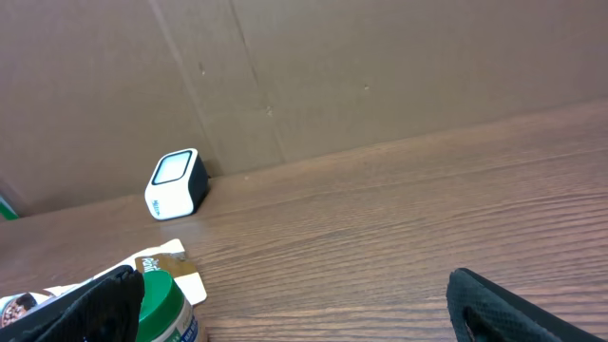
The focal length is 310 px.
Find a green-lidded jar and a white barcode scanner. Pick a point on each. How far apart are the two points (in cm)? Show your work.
Green-lidded jar: pixel (167, 321), depth ≈ 25.3 cm
White barcode scanner: pixel (176, 189), depth ≈ 54.7 cm
Gap in the image plane ≈ 14.4 cm
Depth gap = 54.7 − 25.3 = 29.4 cm
Distance = √(gap in the image plane² + depth gap²) = √(14.4² + 29.4²) = 32.7 cm
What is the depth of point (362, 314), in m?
0.288
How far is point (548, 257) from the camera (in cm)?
28.5
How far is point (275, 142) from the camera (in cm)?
64.7
